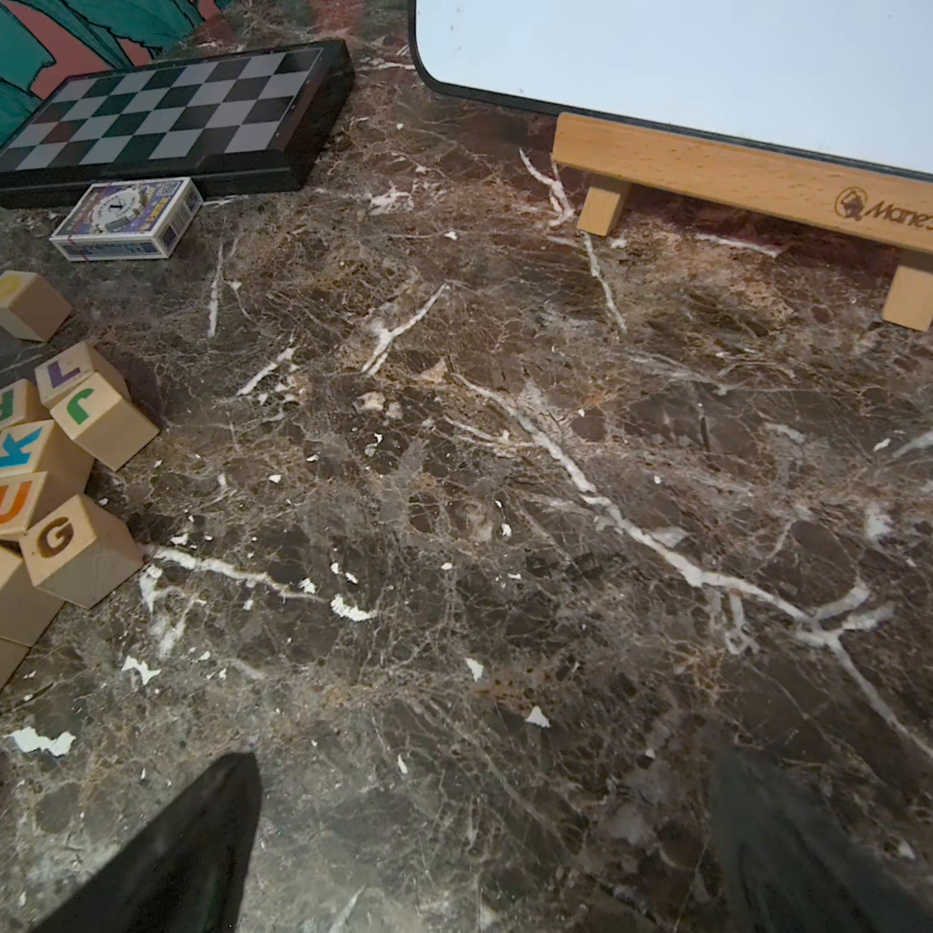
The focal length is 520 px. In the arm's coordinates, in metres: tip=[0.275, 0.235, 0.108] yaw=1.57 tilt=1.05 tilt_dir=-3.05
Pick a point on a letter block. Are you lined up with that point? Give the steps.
Letter block: at (81, 552)
Where the gripper would land if it went straight down: (524, 813)
Offset right in the image ~ -0.182 m
Offset up in the image ~ 0.087 m
Image right, in the arm's axes = (cos(yaw), sin(yaw)) = (cos(1.57), sin(1.57)) = (0.001, 1.000)
Image up, in the arm's axes = (-sin(yaw), cos(yaw)) = (-1.000, 0.001)
Move = offset right * image right + offset up * image up = -0.182 * (0.001, 1.000) + 0.087 * (-1.000, 0.001) = (-0.087, -0.182) m
Target = tip + move = (0.275, 0.235) + (-0.087, -0.182) = (0.188, 0.053) m
Distance to move = sqrt((-0.087)**2 + (-0.182)**2) = 0.202 m
Lined up (within 0.02 m)? 0.202 >= 0.02, so no
